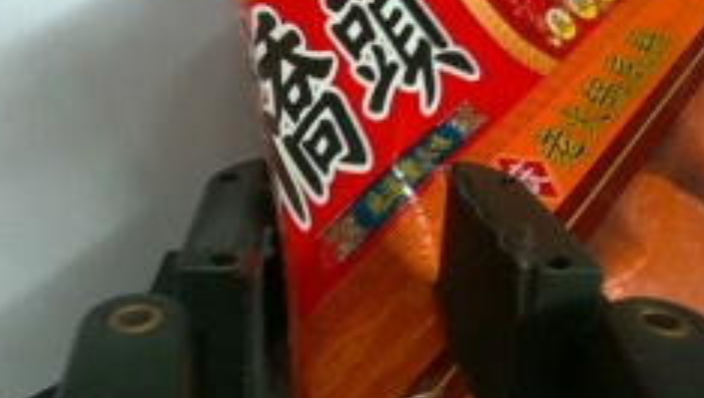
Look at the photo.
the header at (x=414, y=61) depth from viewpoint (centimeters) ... 11
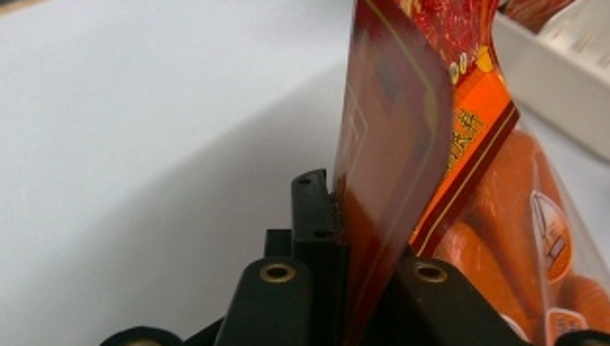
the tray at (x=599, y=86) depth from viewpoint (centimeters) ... 28
